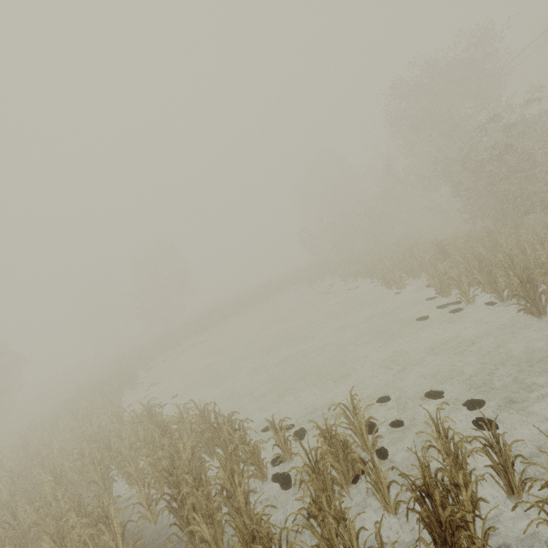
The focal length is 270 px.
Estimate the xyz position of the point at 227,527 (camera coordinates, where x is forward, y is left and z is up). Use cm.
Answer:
(642, 109, -593)

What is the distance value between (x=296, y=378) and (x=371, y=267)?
11.7 metres

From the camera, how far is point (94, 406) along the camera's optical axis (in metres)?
15.3

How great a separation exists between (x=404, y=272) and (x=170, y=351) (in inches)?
929

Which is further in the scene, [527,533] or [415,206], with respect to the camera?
[415,206]

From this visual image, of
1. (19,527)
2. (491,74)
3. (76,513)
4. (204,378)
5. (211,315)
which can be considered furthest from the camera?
(211,315)

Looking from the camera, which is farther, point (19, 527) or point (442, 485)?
point (19, 527)

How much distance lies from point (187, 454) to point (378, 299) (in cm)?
1395

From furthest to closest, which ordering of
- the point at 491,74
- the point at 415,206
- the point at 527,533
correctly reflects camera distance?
1. the point at 415,206
2. the point at 491,74
3. the point at 527,533

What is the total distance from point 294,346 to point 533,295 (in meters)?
10.9

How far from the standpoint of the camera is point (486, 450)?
4.56m

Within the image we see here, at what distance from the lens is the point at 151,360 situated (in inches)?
1046

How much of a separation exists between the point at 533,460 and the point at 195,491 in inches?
270

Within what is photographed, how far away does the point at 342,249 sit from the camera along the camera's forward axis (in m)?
32.6

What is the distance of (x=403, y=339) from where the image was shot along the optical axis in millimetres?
11742

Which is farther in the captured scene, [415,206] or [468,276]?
[415,206]

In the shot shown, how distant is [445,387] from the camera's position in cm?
806

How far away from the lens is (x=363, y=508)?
561cm

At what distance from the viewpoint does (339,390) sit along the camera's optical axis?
401 inches

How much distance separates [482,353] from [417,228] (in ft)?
86.7

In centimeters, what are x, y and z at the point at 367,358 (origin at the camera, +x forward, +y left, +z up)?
(1156, -396, -356)
